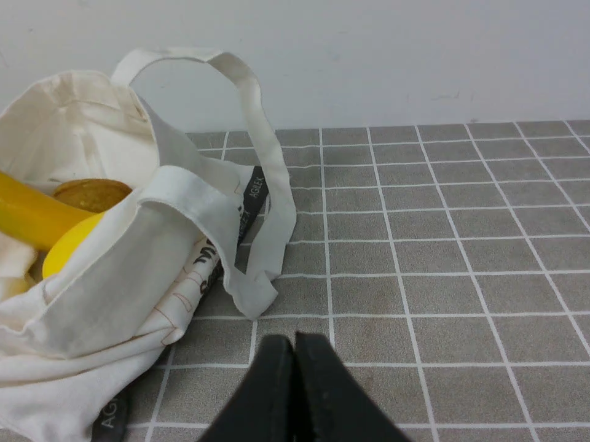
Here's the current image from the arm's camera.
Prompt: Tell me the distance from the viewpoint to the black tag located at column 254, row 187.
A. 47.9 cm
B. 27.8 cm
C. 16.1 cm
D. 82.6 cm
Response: A

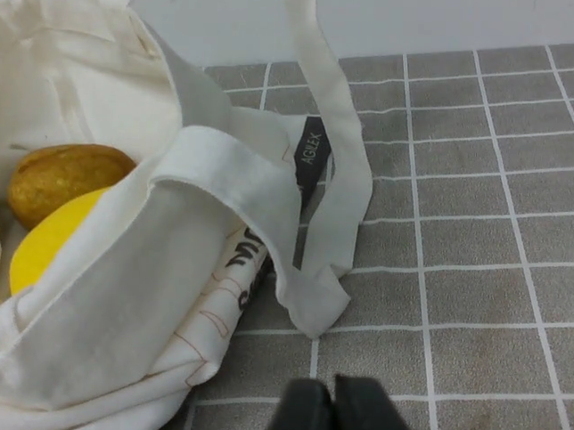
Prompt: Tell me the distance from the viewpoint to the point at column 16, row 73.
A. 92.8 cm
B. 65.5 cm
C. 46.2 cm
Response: C

